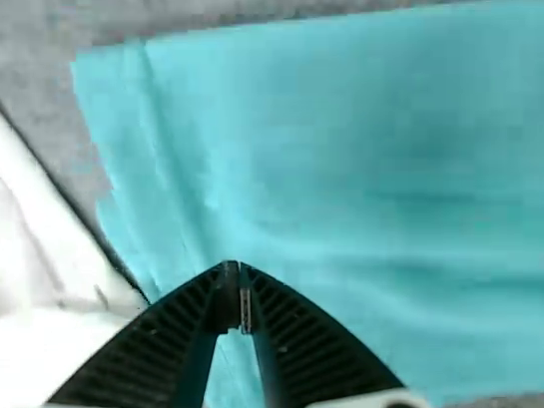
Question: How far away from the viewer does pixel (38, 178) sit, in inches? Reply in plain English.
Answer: Pixel (38, 178) sits 5.2 inches from the camera.

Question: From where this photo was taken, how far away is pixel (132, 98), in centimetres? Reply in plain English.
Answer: In this image, the depth of pixel (132, 98) is roughly 12.3 centimetres.

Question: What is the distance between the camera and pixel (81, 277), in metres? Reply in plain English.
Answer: Seen from the camera, pixel (81, 277) lies at a depth of 0.148 metres.

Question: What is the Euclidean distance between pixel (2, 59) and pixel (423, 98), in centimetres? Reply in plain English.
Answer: A string stretched from pixel (2, 59) to pixel (423, 98) would measure 11.4 centimetres.

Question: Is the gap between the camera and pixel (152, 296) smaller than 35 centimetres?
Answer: Yep.

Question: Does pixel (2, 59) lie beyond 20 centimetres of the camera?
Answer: Nope.

